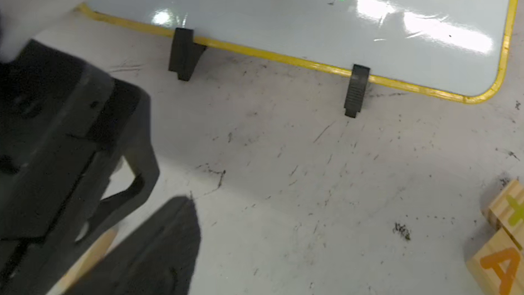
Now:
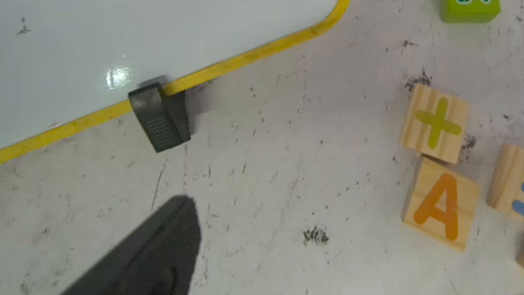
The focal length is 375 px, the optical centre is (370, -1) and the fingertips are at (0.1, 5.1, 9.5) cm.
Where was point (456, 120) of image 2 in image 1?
out of view
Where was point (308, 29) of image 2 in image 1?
[461, 96]
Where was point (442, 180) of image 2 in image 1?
[510, 251]
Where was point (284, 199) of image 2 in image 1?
[391, 194]
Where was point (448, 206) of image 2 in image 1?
[508, 271]
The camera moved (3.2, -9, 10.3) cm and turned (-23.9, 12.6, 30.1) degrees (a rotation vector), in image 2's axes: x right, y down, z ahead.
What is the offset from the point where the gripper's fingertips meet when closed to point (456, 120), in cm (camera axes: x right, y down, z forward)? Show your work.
Match in image 1: out of view, so can't triangulate
Depth by eye ≈ 19.2 cm
Right of the camera ≈ 4.4 cm
Down from the camera ≈ 5.8 cm
From the fingertips = (right, down, depth) - fingertips = (4.4, 5.8, 19.2) - (0.1, 5.1, 9.5) = (4.3, 0.7, 9.7) cm
Is that point where the fingertips would close? no
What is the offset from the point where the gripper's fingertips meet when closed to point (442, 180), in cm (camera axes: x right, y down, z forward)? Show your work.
Match in image 1: (510, 251)
Lens distortion: small
With the camera's turn undone = (510, 251) rotated by (23.9, -12.6, -30.1) degrees = (463, 0)
Disparity in y = 0 - 180 = -180 px
Pixels from centre = 0 - (-1) = 1 px
Depth = (focal length · move down - pixels from centre · move ahead) / disparity = (375 · (-9) - 1 · 10.3) / (-180) = (-3375 - 10.3) / (-180) = -3385.3 / (-180) = 18.8 cm
Right of the camera ≈ 3.6 cm
Down from the camera ≈ 8.5 cm
From the fingertips = (right, down, depth) - fingertips = (3.6, 8.5, 18.8) - (0.1, 5.1, 9.5) = (3.5, 3.4, 9.3) cm
Is that point where the fingertips would close? no
